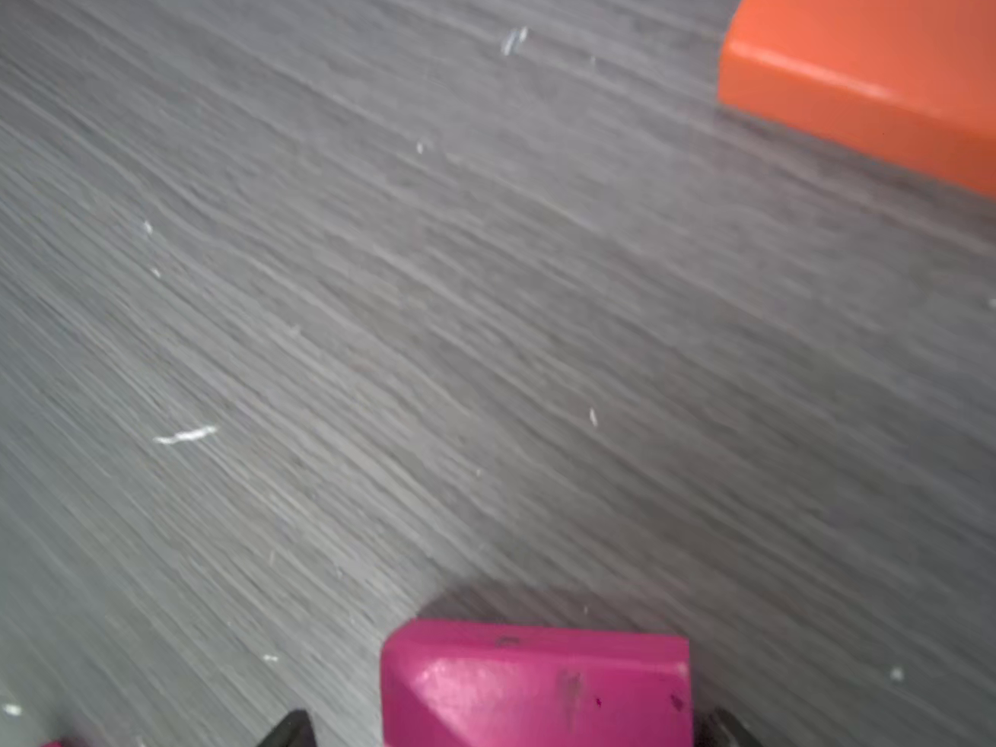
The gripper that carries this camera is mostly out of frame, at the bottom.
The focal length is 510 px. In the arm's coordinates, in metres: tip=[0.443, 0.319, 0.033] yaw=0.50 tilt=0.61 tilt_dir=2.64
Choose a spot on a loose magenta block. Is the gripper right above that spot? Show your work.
Loose magenta block: at (537, 724)
Spot straight below the gripper: (521, 733)
Offset right in the picture ~ 0.006 m
Offset up in the picture ~ 0.007 m
Picture right, in the arm's axes = (cos(yaw), sin(yaw)) = (cos(0.50), sin(0.50)) = (0.878, 0.479)
Picture up, in the arm's axes = (-sin(yaw), cos(yaw)) = (-0.479, 0.878)
Move = offset right * picture right + offset up * picture up = 0.006 * (0.878, 0.479) + 0.007 * (-0.479, 0.878) = (0.002, 0.009) m
New position = tip + move = (0.443, 0.319) + (0.002, 0.009) = (0.445, 0.328) m
Distance to move = sqrt(0.002**2 + 0.009**2) = 0.009 m
Lined up (within 0.02 m)? 0.009 < 0.02, so yes
